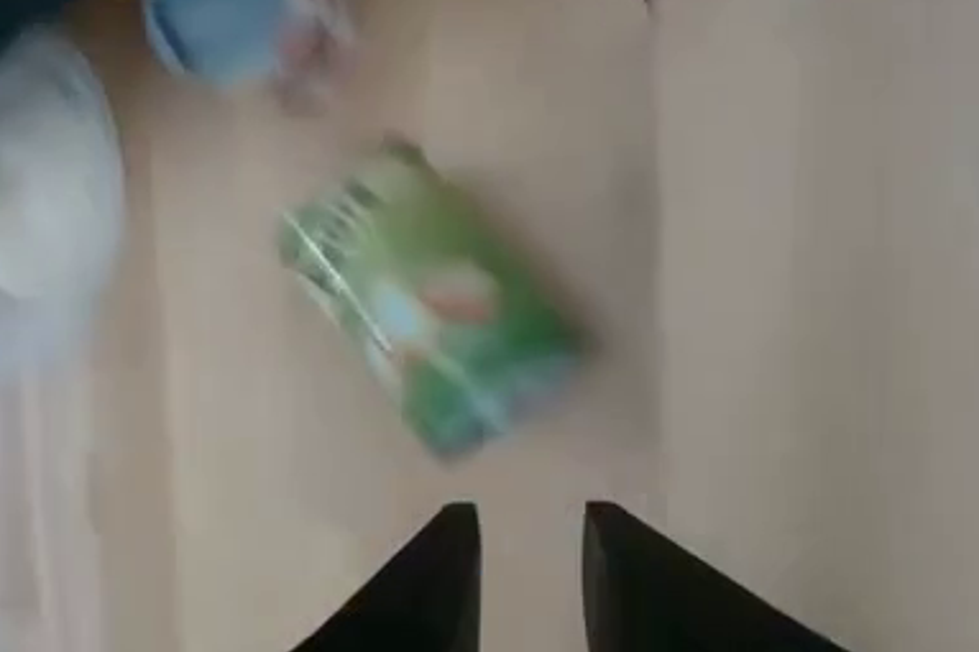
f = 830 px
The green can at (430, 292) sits 17.4 cm from the gripper's fingertips.
